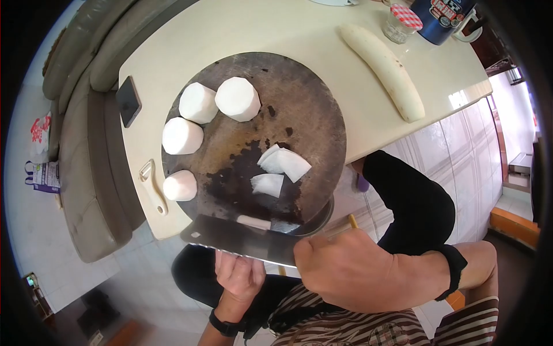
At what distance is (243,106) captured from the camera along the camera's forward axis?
0.207 metres

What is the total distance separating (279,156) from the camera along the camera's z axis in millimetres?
236

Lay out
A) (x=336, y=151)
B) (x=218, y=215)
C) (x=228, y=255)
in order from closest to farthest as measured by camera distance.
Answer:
1. (x=228, y=255)
2. (x=336, y=151)
3. (x=218, y=215)

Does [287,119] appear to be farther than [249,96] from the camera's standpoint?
Yes

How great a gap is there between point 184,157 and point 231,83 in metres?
0.146

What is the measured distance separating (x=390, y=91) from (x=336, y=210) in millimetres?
600

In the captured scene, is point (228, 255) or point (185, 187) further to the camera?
point (185, 187)

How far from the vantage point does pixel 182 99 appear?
22.1cm

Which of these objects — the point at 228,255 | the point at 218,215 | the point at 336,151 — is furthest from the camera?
the point at 218,215

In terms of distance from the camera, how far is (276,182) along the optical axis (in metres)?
0.248

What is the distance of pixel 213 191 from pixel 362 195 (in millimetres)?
674

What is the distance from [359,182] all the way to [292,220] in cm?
57.9

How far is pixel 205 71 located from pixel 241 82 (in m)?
0.109

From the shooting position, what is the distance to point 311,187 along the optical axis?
9.73 inches

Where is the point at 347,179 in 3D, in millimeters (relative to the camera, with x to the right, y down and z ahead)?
(312, -14, 719)

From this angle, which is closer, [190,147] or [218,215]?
[190,147]

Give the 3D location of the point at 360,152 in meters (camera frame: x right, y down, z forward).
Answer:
(0.142, -0.050, 0.267)

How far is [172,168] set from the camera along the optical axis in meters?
0.278

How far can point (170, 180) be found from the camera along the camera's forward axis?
233mm

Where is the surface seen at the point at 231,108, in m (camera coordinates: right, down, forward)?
(-0.057, -0.096, 0.210)

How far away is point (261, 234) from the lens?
9.12 inches

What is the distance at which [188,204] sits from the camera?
28.1 centimetres

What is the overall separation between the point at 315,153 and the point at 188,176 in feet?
0.648
